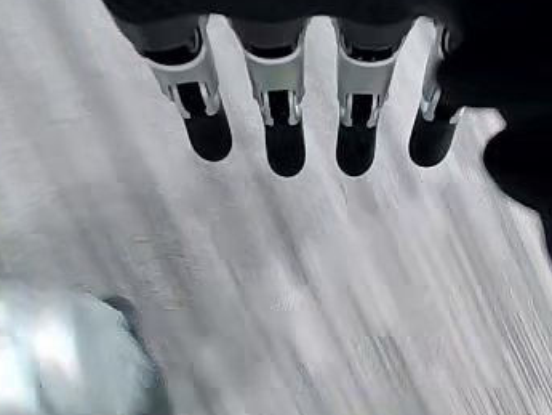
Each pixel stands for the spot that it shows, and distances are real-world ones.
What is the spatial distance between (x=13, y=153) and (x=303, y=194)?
1.047 feet

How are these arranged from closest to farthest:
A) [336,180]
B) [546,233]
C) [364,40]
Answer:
[546,233]
[364,40]
[336,180]

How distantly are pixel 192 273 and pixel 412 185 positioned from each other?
302mm

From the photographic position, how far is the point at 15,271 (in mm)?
541

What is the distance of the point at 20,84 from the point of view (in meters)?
0.564

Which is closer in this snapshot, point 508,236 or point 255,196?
point 255,196

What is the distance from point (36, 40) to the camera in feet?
1.878

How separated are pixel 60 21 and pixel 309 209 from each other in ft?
1.137

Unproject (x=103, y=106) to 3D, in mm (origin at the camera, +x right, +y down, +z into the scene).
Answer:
(-191, -111, 580)

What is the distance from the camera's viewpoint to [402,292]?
0.633 metres

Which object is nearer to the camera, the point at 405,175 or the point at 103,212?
the point at 103,212

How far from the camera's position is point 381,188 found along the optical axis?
2.105 ft

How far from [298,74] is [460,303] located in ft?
1.864

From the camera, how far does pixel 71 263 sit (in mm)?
554

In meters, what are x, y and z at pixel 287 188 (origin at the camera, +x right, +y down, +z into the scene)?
(0.014, -0.023, 0.616)

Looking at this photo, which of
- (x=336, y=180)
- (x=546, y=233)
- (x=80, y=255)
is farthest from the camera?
(x=336, y=180)

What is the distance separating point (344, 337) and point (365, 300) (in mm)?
53

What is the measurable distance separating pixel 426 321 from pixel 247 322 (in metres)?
0.236

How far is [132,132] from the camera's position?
0.583 m

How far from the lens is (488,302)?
657 mm

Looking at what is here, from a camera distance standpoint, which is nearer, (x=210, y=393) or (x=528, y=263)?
(x=210, y=393)

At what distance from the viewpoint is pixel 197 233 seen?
23.10 inches

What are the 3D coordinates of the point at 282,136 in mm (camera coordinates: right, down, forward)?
(3, -26, 189)
